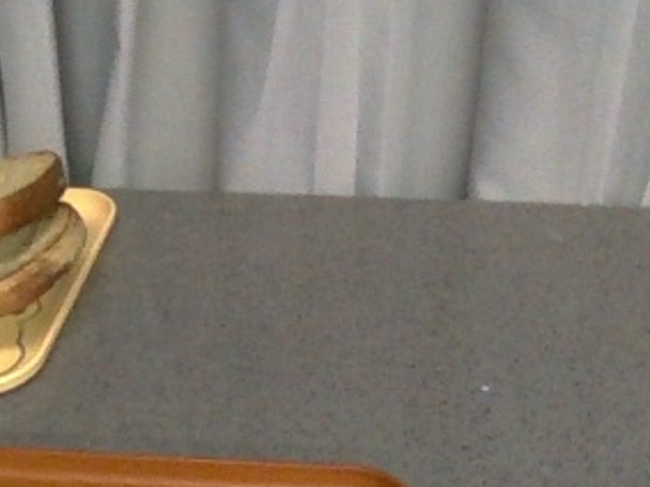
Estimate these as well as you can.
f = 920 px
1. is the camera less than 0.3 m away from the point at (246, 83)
no
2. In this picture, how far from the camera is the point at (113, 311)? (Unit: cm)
55.0 cm
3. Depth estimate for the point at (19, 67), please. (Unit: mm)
641 mm
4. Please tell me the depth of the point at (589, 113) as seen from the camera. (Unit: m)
0.629 m
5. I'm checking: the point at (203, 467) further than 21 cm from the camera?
yes
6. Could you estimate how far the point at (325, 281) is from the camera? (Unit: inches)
23.2 in
